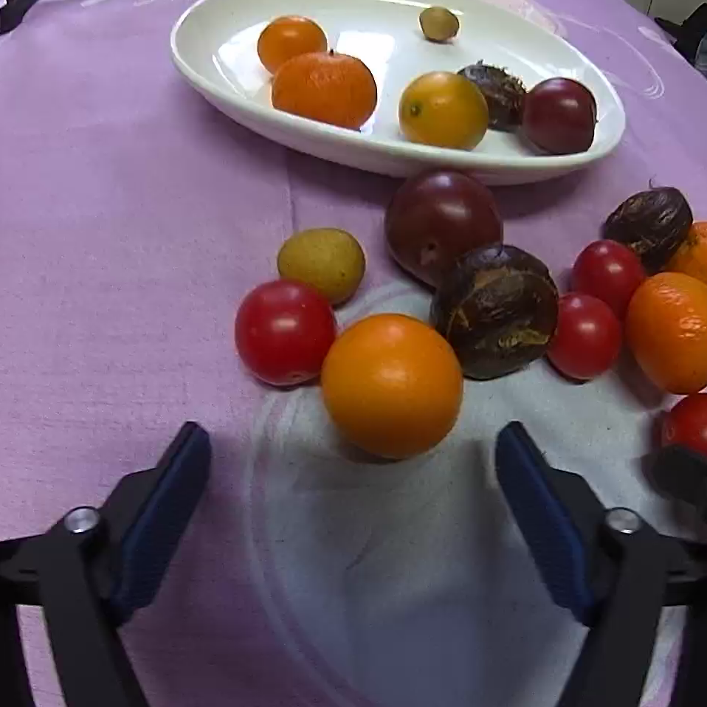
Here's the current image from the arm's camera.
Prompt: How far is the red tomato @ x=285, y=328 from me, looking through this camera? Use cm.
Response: 12.0 cm.

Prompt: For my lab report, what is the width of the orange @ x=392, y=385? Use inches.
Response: 1.4 in.

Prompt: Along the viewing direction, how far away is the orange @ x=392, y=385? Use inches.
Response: 4.1 in.

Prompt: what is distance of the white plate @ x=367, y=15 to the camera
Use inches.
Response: 10.9 in.

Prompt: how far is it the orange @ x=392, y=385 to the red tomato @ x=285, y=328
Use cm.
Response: 3.4 cm.

